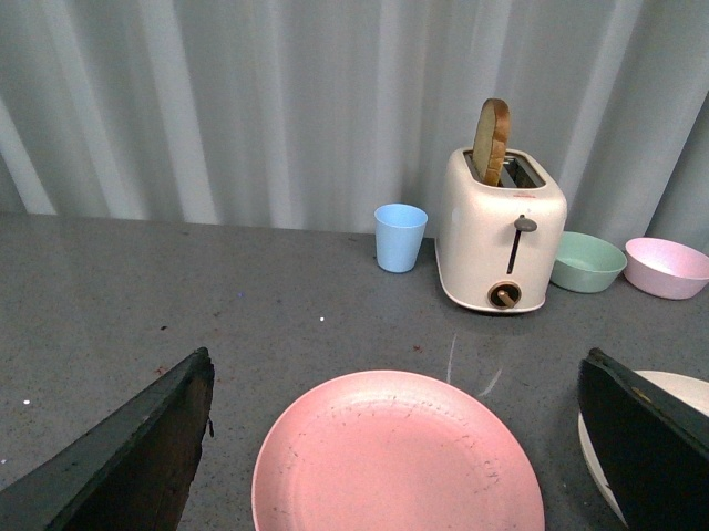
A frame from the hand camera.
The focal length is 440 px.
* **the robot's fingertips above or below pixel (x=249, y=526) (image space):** Above
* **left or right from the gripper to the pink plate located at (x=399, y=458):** Right
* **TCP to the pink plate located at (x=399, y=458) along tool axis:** 7 inches
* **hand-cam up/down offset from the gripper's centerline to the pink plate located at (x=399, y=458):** 11 inches down
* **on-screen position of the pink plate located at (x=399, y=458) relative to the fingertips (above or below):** Below
